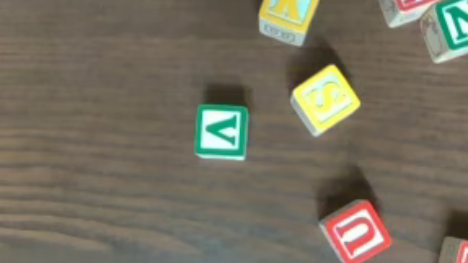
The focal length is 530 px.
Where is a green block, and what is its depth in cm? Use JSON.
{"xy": [224, 120], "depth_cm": 31.7}
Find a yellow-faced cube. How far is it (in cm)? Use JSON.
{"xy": [325, 100], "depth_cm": 31.2}
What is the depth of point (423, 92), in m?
0.336
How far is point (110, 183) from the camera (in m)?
0.356
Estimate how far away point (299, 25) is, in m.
0.313
